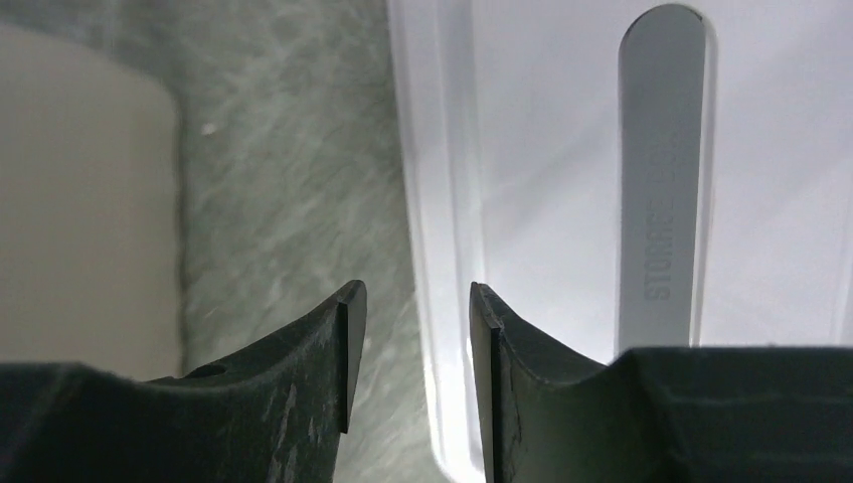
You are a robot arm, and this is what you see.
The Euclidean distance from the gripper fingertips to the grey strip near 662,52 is thirteen centimetres.
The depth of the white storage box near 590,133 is eighteen centimetres.
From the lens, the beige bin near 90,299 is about seventeen centimetres away.
